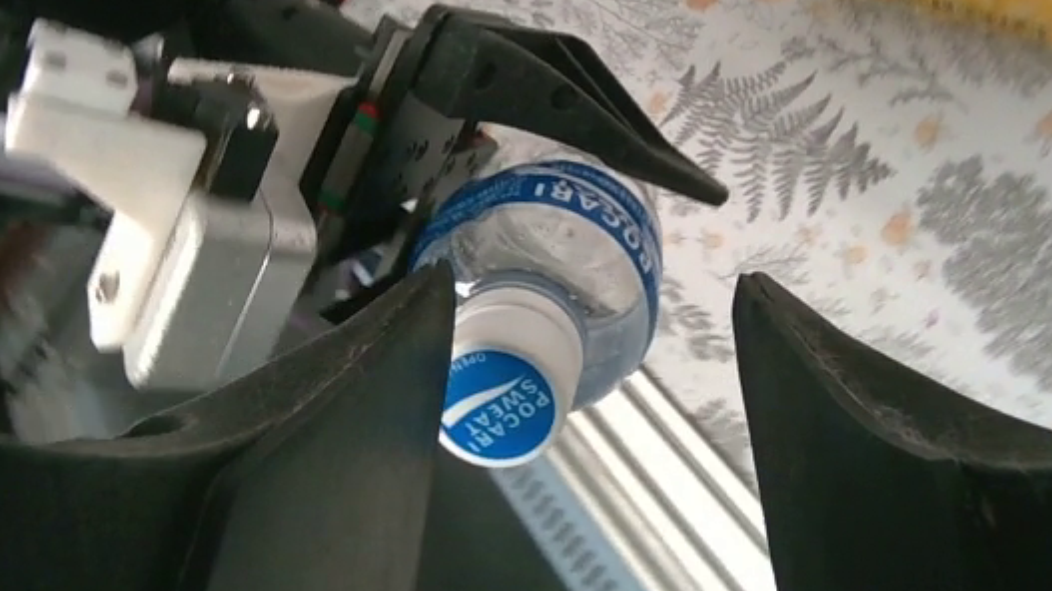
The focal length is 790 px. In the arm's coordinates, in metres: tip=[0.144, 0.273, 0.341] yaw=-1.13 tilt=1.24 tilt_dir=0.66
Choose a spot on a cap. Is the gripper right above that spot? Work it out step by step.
Cap: pixel (504, 396)
Going straight down, the gripper lands at: (924, 380)
Offset right in the picture ≈ -0.021 m
Offset up in the picture ≈ -0.020 m
Picture right, in the arm's axes = (cos(yaw), sin(yaw)) = (cos(-1.13), sin(-1.13)) = (0.427, -0.904)
Picture up, in the arm's axes = (-sin(yaw), cos(yaw)) = (0.904, 0.427)
Move = offset right · picture right + offset up · picture up = -0.021 · (0.427, -0.904) + (-0.020) · (0.904, 0.427) = (-0.027, 0.010) m
Goal = tip + move = (0.144, 0.273) + (-0.027, 0.010) = (0.117, 0.283) m
Distance to move = √((-0.027)² + 0.010²) = 0.029 m
Lined up (within 0.02 m)? 0.029 ≥ 0.02, so no
